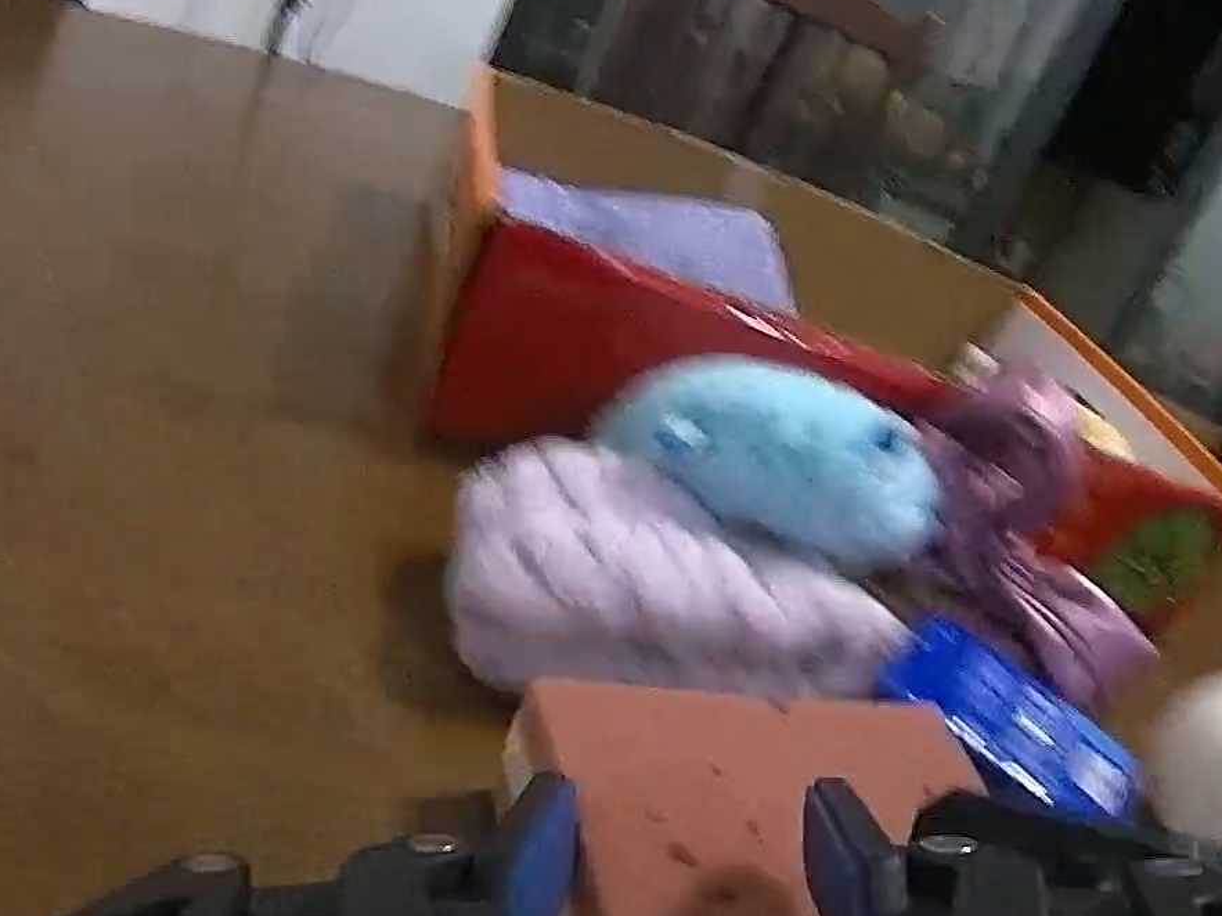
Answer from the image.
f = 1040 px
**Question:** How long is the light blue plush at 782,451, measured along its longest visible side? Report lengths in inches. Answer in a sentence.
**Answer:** End to end, the light blue plush at 782,451 spans about 3.4in.

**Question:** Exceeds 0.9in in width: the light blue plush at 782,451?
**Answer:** yes

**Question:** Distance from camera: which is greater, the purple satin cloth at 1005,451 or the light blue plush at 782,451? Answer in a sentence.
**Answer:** Out of the purple satin cloth at 1005,451 and the light blue plush at 782,451, the one further from the camera is the purple satin cloth.

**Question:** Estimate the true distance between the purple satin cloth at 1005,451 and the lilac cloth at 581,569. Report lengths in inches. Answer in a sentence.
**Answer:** The actual distance between the purple satin cloth at 1005,451 and the lilac cloth at 581,569 is close to 5.4in.

